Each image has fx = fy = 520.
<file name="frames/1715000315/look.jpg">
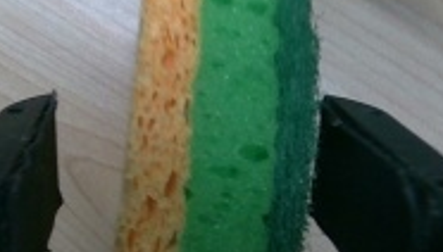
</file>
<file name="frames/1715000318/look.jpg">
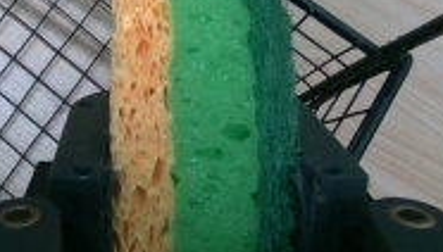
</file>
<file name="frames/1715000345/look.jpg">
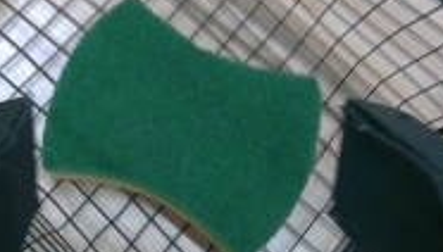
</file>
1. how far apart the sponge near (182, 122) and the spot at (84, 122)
Best guess: 0.037 metres.
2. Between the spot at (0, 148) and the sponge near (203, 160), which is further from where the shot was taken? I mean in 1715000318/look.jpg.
The spot at (0, 148), by depth.
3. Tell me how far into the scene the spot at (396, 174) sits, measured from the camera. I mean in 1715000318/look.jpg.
Close to 0.209 metres.
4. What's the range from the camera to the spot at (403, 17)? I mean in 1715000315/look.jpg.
Somewhere near 0.186 metres.
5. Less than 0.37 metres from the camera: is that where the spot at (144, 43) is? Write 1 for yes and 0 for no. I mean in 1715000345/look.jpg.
1
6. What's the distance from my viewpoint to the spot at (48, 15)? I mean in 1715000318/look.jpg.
Looks like 0.189 metres.
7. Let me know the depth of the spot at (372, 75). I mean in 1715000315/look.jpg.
About 0.184 metres from the camera.
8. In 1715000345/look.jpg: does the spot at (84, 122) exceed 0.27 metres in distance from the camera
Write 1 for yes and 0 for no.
0
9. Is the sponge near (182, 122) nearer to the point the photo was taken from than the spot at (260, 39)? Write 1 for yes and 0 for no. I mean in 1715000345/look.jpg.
1
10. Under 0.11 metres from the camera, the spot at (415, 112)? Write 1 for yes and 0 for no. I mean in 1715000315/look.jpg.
0
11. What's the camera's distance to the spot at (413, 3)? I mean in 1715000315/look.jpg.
Estimated at 0.186 metres.
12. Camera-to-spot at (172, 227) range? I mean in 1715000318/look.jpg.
0.073 metres, roughly.
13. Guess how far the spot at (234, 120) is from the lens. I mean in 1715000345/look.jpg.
Its depth is about 0.201 metres.
